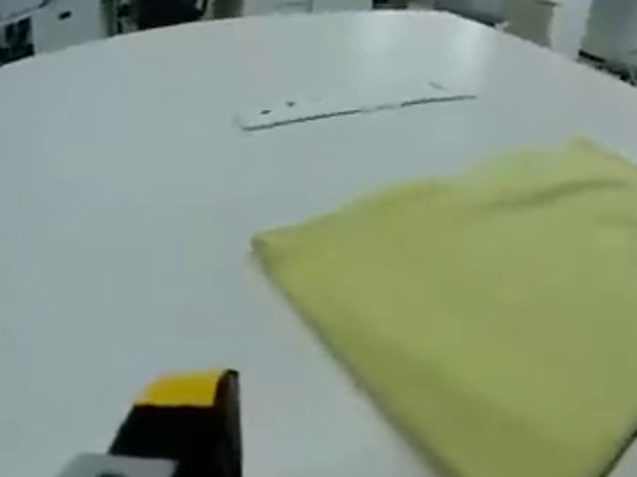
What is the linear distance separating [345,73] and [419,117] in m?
0.156

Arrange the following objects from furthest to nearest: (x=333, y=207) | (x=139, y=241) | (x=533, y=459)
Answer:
(x=333, y=207) > (x=139, y=241) > (x=533, y=459)

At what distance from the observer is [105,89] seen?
51.2cm

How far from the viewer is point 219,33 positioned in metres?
0.745

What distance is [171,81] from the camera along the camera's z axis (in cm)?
52.2

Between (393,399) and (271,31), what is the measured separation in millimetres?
753

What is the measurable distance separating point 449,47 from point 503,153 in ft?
1.450

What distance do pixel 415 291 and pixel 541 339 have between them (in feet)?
0.243

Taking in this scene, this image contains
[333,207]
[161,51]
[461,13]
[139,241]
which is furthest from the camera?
[461,13]

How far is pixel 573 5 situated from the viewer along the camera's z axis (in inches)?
130.35

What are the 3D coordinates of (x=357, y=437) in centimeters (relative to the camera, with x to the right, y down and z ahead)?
(1.1, 8.5, 16.8)

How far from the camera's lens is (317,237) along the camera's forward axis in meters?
0.269

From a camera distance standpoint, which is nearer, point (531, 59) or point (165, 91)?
point (165, 91)

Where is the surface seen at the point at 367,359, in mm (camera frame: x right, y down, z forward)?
(21, 58, 197)

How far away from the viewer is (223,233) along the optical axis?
0.907ft

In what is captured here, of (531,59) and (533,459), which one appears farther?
(531,59)

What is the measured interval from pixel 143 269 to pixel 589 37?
5.434 m

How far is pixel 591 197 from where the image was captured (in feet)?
0.974

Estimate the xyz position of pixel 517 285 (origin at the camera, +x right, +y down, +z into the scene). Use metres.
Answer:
(0.115, 0.029, 0.227)

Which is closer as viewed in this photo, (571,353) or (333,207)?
(571,353)

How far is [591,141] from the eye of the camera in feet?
1.285

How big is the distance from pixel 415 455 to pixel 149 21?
3.267 metres

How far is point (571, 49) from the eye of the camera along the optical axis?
3655 mm
